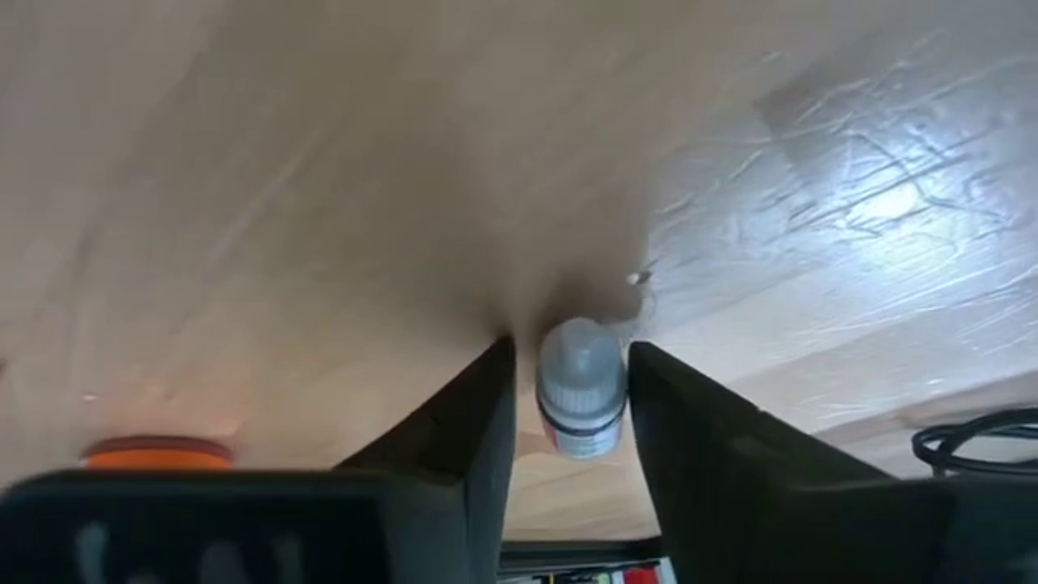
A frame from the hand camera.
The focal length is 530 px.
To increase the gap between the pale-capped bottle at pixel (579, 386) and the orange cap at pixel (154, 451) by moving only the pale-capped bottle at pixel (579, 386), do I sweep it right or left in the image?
Right
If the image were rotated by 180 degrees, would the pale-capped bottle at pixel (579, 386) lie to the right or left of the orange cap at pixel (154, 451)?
Left
